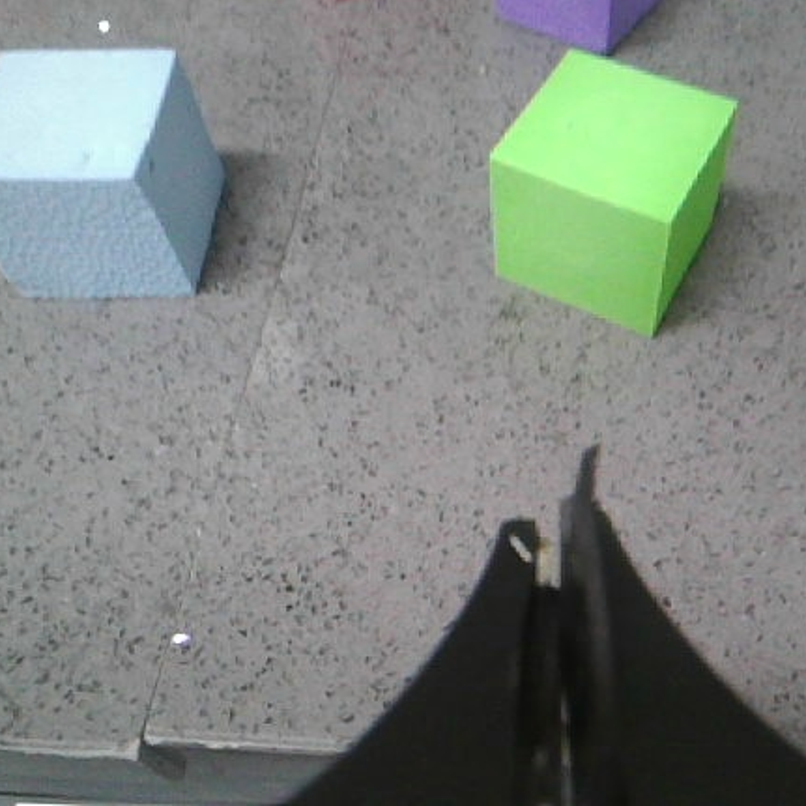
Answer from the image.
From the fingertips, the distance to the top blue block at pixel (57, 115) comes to 259 millimetres.
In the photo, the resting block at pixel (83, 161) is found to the left of the gripper.
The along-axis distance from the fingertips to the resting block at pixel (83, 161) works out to 185 millimetres.
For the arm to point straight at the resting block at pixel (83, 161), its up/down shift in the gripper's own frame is 21 millimetres up.
